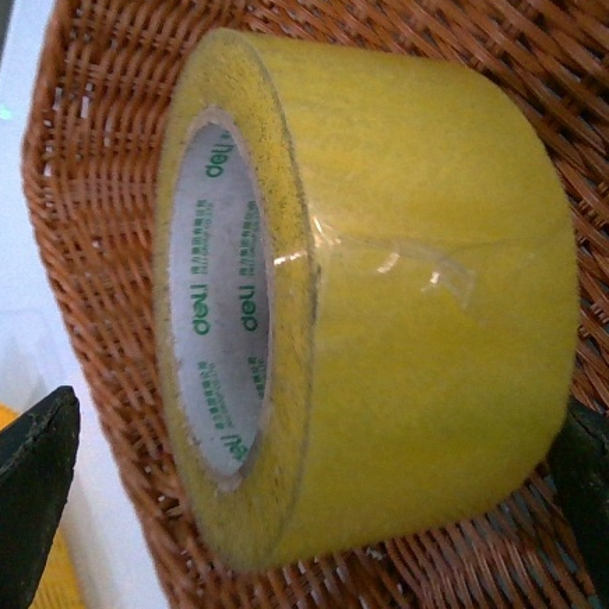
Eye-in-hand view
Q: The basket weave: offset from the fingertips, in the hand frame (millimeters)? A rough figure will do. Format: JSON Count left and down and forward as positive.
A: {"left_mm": 63, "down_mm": -39, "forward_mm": 156}
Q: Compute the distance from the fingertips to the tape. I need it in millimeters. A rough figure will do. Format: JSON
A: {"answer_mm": 37}
